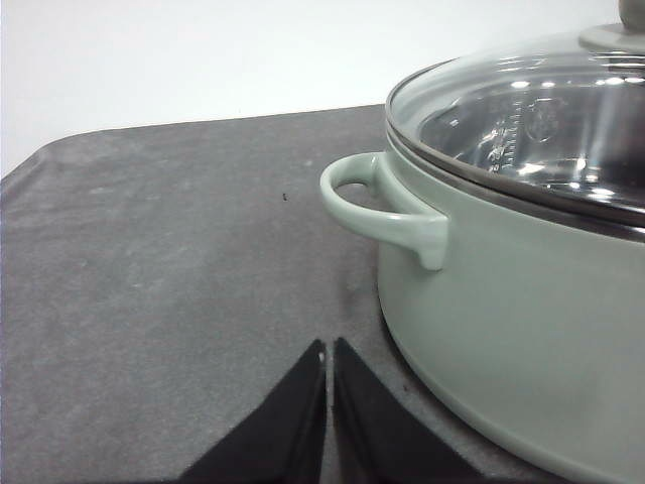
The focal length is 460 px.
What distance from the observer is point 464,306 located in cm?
18.4

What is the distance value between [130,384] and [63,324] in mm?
91

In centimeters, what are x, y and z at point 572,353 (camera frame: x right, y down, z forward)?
(8.2, 3.9, 15.8)

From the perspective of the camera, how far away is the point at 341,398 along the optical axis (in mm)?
101

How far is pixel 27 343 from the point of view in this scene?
31.5cm

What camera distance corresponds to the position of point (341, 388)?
3.96 inches

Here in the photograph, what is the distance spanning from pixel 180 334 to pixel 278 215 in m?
0.166

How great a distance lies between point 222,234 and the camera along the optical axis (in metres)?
0.421

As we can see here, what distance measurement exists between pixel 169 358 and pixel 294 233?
0.526 feet

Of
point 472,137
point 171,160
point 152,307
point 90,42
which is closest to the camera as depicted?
point 472,137

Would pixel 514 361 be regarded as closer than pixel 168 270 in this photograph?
Yes

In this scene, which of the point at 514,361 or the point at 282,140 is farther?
the point at 282,140

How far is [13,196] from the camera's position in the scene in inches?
20.66

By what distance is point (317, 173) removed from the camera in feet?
1.709

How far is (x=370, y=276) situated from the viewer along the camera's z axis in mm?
353

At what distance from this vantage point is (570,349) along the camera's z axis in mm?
158

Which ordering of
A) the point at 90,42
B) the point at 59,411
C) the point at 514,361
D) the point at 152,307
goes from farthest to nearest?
the point at 90,42 → the point at 152,307 → the point at 59,411 → the point at 514,361

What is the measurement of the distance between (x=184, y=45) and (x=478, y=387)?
62.9 centimetres

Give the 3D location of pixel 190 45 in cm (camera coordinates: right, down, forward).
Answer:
(-20.5, -27.7, 65.2)

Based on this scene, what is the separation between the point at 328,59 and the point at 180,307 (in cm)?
47.6

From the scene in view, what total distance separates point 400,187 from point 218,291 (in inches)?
7.95

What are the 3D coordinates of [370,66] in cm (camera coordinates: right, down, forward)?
(5.2, -26.3, 68.8)
